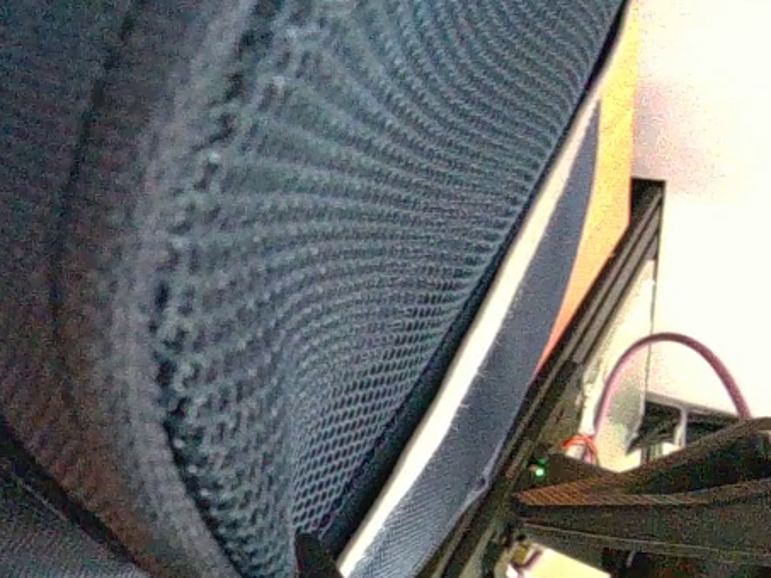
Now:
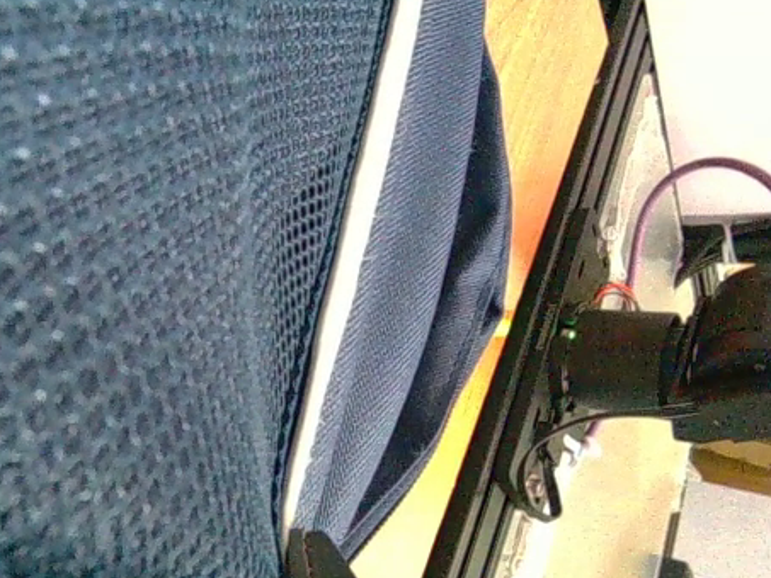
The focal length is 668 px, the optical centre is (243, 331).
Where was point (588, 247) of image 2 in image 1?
[569, 397]
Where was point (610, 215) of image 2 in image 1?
[592, 373]
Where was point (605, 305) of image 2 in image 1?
[570, 452]
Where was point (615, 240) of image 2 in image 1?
[591, 397]
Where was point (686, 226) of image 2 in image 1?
[650, 402]
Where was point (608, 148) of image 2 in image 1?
[605, 314]
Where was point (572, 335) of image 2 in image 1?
[539, 473]
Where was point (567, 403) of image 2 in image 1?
[519, 533]
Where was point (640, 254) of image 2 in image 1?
[606, 412]
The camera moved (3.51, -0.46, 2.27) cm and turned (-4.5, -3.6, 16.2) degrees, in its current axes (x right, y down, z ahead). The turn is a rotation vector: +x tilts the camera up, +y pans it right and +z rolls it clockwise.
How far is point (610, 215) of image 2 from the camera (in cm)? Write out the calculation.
Same point in image 1: (592, 373)
Lens distortion: small
Corrected for the turn = (592, 373) rotated by (4.5, 3.6, -16.2) degrees = (639, 213)
Shift in x = 639 - 610 = 29 px
Pixels from centre = 639 - 243 = 396 px
Depth = (focal length * move right - pixels from centre * move ahead) / shift = (668 * 3.51 - 396 * 2.27) / 29 = (2344.68 - 898.92) / 29 = 1445.76 / 29 = 49.9 cm
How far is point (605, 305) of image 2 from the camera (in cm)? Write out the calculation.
Same point in image 1: (570, 452)
Lens distortion: small
Corrected for the turn = (570, 452) rotated by (4.5, 3.6, -16.2) degrees = (635, 298)
Shift in x = 635 - 605 = 30 px
Pixels from centre = 635 - 243 = 392 px
Depth = (focal length * move right - pixels from centre * move ahead) / shift = (668 * 3.51 - 392 * 2.27) / 30 = (2344.68 - 889.84) / 30 = 1454.84 / 30 = 48.5 cm
